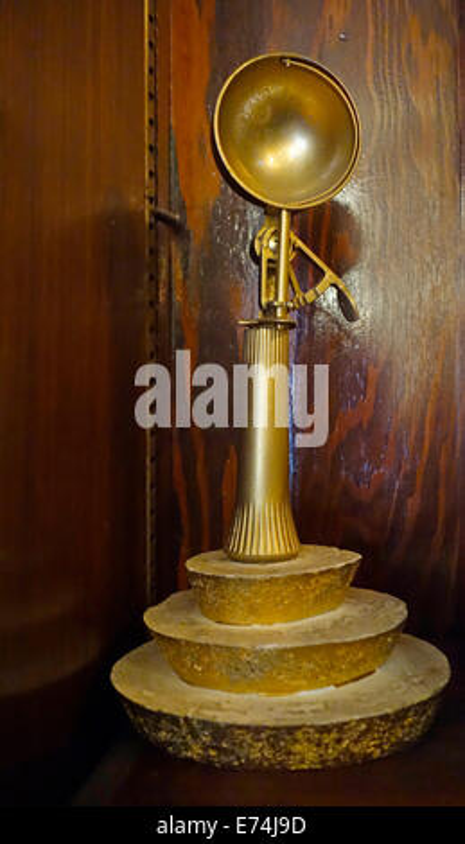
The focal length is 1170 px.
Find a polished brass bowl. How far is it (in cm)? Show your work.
Pixel: (286, 131)
Edge pixels: (250, 61), (322, 202)
Span in pixels = sqrt((322 - 250)^2 + (202 - 61)^2) = 158 px
Actual span ≈ 6.4 cm
Distance from the camera = focal length * actual span / span in pixels = 1170 * 6.4 / 158 = 47.4 cm
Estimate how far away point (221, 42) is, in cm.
55.4
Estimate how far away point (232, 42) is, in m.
0.55
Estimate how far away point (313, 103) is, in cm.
47.8
